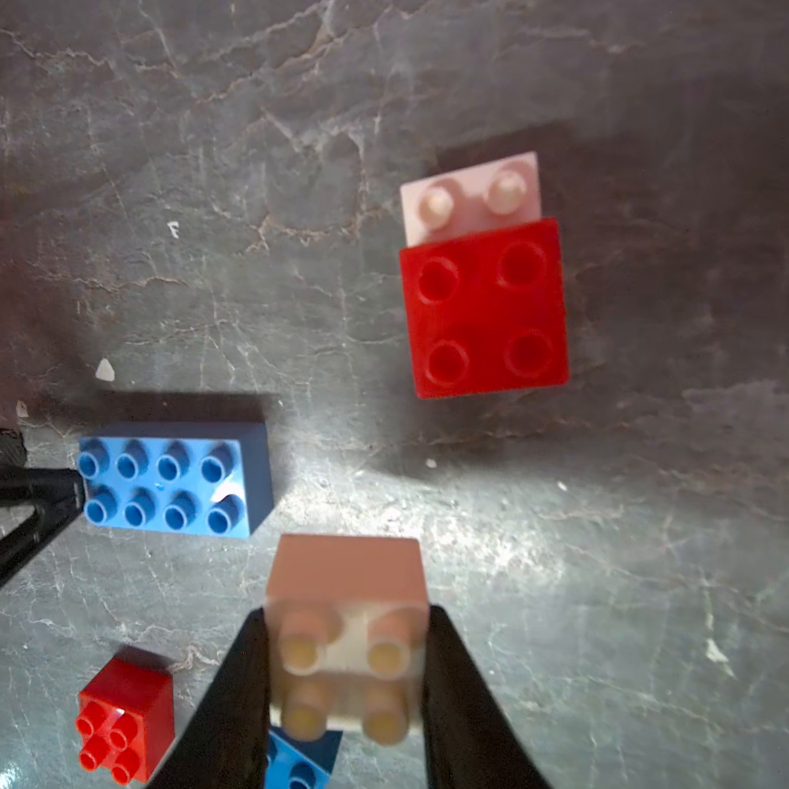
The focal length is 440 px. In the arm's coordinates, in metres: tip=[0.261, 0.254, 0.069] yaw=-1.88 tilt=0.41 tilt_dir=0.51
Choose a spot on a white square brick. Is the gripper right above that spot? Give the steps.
White square brick: at (347, 684)
Where the gripper would land: (338, 640)
Gap right in the image ≈ 0.004 m
Gap up in the image ≈ -0.002 m
Image right, in the arm's axes = (cos(yaw), sin(yaw)) = (cos(-1.88), sin(-1.88)) = (-0.304, -0.953)
Image up, in the arm's axes = (-sin(yaw), cos(yaw)) = (0.953, -0.304)
Move = gap right × image right + gap up × image up = 0.004 × (-0.304, -0.953) + (-0.002) × (0.953, -0.304) = (-0.003, -0.003) m
Goal = tip + move = (0.261, 0.254) + (-0.003, -0.003) = (0.258, 0.251) m
Distance to move = √((-0.003)² + (-0.003)²) = 0.004 m
Lined up (within 0.02 m)? 0.004 < 0.02, so yes
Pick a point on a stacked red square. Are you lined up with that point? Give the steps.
Stacked red square: at (485, 308)
Where the gripper would land: (338, 640)
Gap right in the image ≈ 0.025 m
Gap up in the image ≈ 0.066 m
Image right, in the arm's axes = (cos(yaw), sin(yaw)) = (cos(-1.88), sin(-1.88)) = (-0.304, -0.953)
Image up, in the arm's axes = (-sin(yaw), cos(yaw)) = (0.953, -0.304)
Move = gap right × image right + gap up × image up = 0.025 × (-0.304, -0.953) + 0.066 × (0.953, -0.304) = (0.055, -0.044) m
Goal = tip + move = (0.261, 0.254) + (0.055, -0.044) = (0.316, 0.210) m
Distance to move = √(0.055² + (-0.044)²) = 0.070 m
Lined up (within 0.02 m)? 0.070 ≥ 0.02, so no
